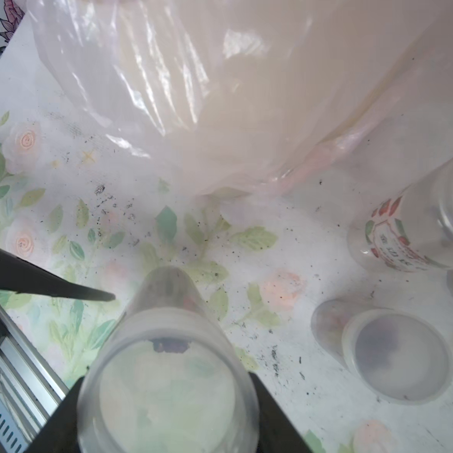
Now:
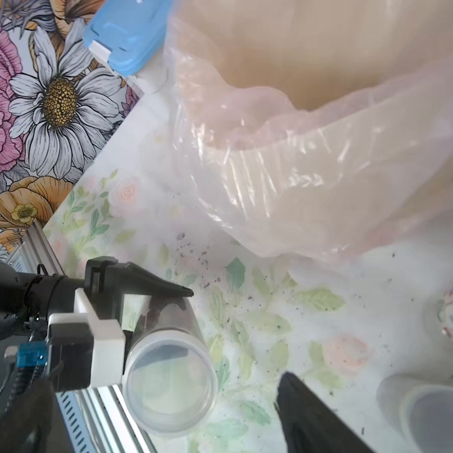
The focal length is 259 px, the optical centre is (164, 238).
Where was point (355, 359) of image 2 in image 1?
[290, 293]
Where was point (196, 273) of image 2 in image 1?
[123, 230]
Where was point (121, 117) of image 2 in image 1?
[4, 41]
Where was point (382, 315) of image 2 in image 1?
[312, 245]
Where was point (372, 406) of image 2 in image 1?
[307, 335]
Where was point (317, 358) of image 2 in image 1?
[255, 299]
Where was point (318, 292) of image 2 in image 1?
[252, 231]
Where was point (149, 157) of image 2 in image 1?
[49, 93]
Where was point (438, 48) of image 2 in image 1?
out of view
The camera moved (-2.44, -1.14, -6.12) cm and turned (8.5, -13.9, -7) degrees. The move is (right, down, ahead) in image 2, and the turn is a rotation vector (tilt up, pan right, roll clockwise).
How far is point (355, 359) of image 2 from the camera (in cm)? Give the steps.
In image 1: (290, 293)
Lens distortion: small, but non-square pixels can throw off triangulation
Estimated depth ~ 30.3 cm
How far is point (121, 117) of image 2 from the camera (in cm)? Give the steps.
In image 1: (4, 41)
Lens distortion: small, but non-square pixels can throw off triangulation
Estimated depth ~ 70.2 cm
